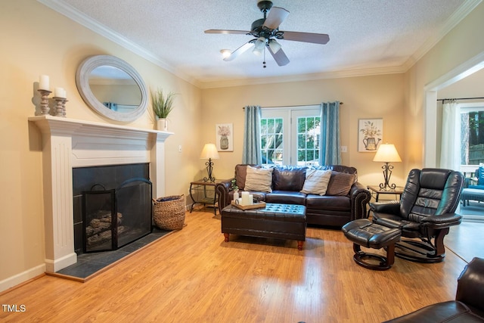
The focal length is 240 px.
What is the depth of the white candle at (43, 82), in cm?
221.1
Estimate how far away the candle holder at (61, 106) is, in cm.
235.5
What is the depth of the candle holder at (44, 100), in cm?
225.8
